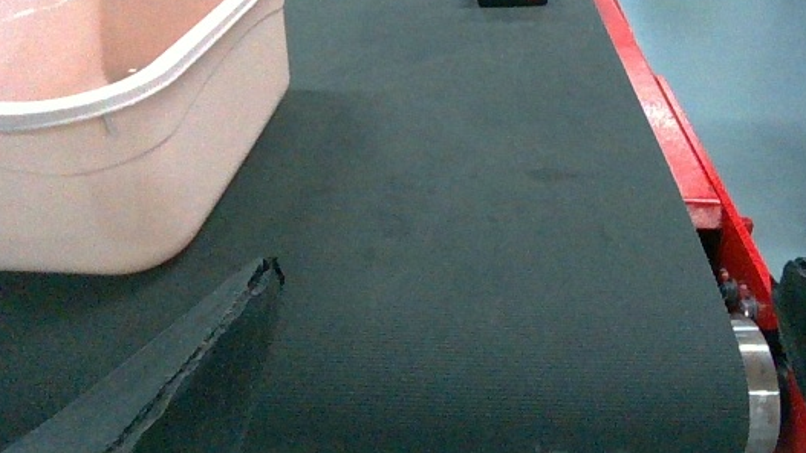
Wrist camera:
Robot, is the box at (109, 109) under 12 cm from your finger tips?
no
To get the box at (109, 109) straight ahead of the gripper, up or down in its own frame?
down
